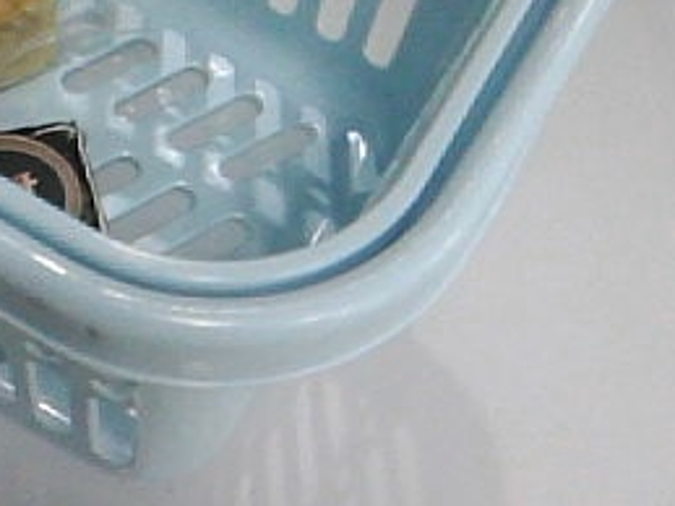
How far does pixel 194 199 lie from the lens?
0.434m

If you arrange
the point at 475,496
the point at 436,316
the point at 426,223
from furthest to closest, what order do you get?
the point at 436,316 > the point at 475,496 > the point at 426,223

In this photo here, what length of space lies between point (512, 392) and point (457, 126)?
0.661ft

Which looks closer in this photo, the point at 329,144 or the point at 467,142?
the point at 467,142

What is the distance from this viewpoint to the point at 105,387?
30.5 centimetres

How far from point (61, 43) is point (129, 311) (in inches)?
10.09

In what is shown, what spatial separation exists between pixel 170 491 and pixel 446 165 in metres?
0.189

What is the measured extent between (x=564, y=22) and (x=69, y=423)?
19.1 cm

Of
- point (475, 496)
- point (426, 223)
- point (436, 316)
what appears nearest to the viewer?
point (426, 223)

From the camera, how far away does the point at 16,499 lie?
0.380 meters

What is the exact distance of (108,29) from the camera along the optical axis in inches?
18.21

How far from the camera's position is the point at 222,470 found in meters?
0.399

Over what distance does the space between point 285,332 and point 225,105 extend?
248 mm

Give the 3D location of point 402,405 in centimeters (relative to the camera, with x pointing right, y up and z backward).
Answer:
(2.1, -5.0, -42.3)

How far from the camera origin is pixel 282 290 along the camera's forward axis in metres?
0.222

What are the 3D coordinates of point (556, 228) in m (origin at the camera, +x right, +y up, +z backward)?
(0.077, 0.008, -0.468)

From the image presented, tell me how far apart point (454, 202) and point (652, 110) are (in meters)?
0.285

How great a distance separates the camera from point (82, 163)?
1.318ft

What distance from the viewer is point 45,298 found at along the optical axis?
215 mm

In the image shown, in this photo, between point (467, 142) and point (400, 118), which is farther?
point (400, 118)

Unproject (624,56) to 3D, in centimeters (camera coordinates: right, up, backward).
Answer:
(10.7, 7.4, -51.3)

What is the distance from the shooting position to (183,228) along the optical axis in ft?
1.403
